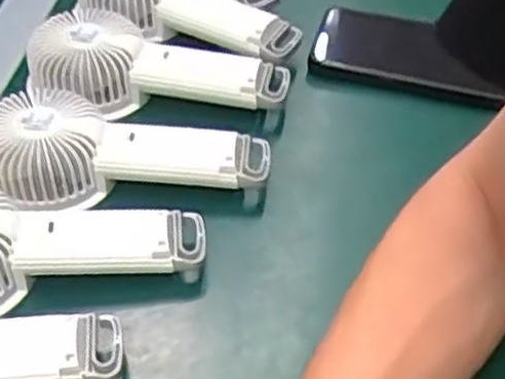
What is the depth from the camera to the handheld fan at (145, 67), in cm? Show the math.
Opposite edges: (35, 29), (283, 107)
Real span parallel to the image plane ≈ 17.9 cm
Span in the image = √((283 − 35)² + (107 − 29)²) = 260 px
Focal length ≈ 760 px
Distance from the camera = focal length × real span / span in the image = 760 × 17.9 / 260 = 52.3 cm
